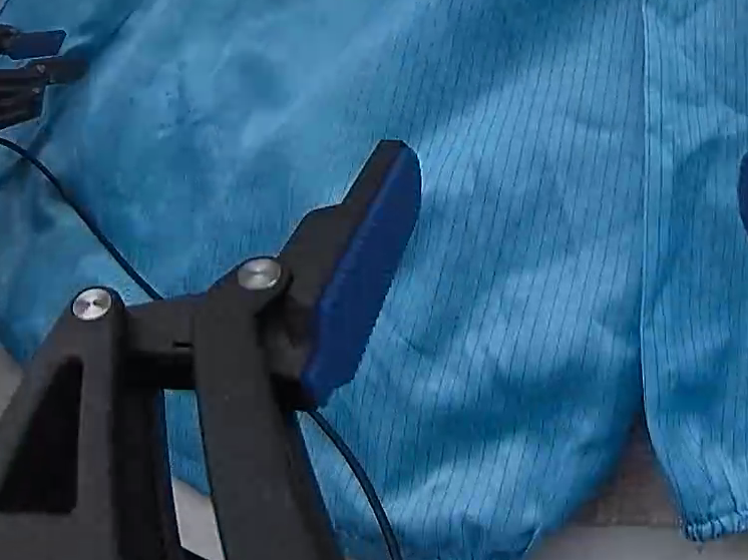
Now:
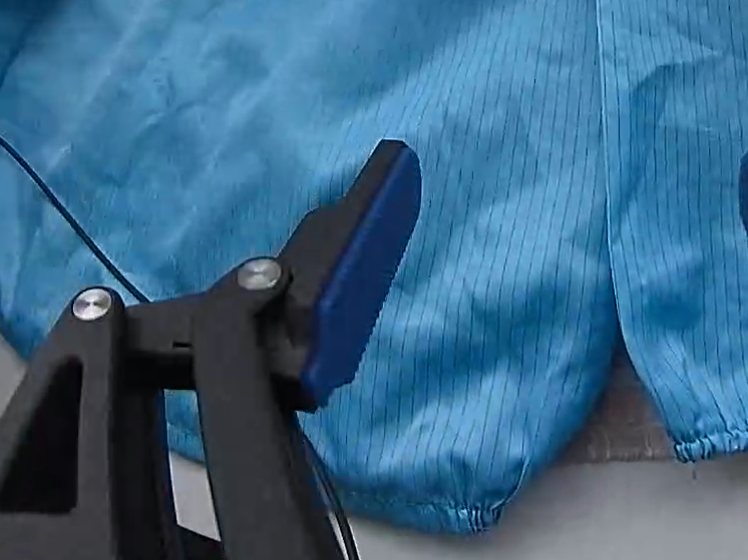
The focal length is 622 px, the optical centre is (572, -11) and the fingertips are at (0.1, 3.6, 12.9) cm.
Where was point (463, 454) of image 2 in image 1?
[476, 517]
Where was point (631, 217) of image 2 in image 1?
[664, 302]
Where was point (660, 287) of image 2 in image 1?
[687, 371]
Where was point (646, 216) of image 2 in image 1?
[679, 300]
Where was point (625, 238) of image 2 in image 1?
[656, 323]
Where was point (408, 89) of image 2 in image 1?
[438, 140]
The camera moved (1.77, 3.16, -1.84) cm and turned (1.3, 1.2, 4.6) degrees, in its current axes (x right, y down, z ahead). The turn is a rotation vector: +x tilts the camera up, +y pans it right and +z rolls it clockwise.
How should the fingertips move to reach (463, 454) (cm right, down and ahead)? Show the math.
Match in image 1: (476, 517)
Lens distortion: too large to triangulate
Depth by eye ~ 18.9 cm
Right of the camera ~ -4.2 cm
Down from the camera ~ 18.1 cm
From the fingertips = (right, down, depth) - fingertips = (-4.2, 18.1, 18.9) - (0.1, 3.6, 12.9) = (-4.3, 14.5, 6.0) cm
Between the fingers? no
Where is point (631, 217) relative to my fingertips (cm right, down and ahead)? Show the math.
Match in image 1: (664, 302)
Lens distortion: too large to triangulate
Depth by eye ~ 22.9 cm
Right of the camera ~ 2.3 cm
Down from the camera ~ 8.9 cm
From the fingertips = (right, down, depth) - fingertips = (2.3, 8.9, 22.9) - (0.1, 3.6, 12.9) = (2.2, 5.3, 10.0) cm
Between the fingers? no
